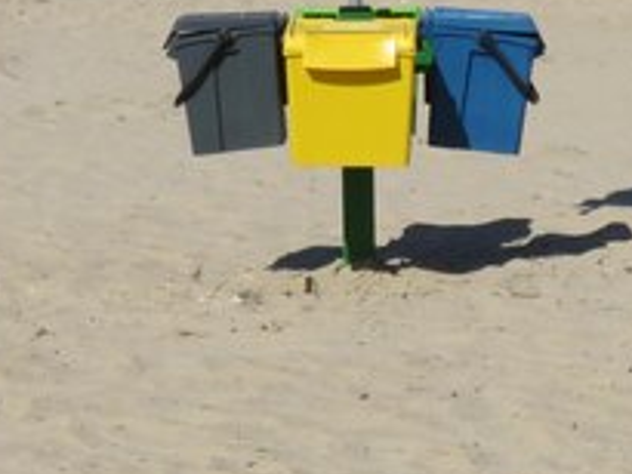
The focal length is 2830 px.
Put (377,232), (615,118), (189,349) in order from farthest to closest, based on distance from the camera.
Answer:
(615,118) > (377,232) > (189,349)

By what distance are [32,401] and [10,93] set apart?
515 centimetres

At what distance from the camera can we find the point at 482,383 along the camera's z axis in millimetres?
7688

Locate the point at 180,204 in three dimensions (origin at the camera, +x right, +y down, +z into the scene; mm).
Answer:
(-484, -116, 10178)

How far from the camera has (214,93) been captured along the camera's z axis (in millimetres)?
8580

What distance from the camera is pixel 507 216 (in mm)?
9885

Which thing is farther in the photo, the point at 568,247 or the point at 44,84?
the point at 44,84

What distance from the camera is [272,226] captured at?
385 inches

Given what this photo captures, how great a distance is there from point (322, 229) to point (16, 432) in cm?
259

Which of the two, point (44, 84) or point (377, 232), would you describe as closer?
point (377, 232)

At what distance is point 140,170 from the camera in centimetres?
1085

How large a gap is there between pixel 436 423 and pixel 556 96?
17.0 feet

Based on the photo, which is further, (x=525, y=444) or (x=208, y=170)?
(x=208, y=170)

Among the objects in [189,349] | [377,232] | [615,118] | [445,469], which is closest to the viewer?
[445,469]

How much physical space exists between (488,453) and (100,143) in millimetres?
4652

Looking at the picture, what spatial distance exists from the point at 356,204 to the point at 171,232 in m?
1.02

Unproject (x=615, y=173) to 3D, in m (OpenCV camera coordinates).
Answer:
(1.12, -0.24, 10.61)

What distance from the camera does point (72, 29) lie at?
1459cm

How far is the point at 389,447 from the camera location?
7.08 meters

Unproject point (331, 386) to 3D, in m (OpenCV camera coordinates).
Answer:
(0.04, 0.41, 7.68)

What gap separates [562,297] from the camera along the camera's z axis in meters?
8.66

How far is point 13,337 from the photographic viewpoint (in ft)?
27.3

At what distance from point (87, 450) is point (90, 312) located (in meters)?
1.54
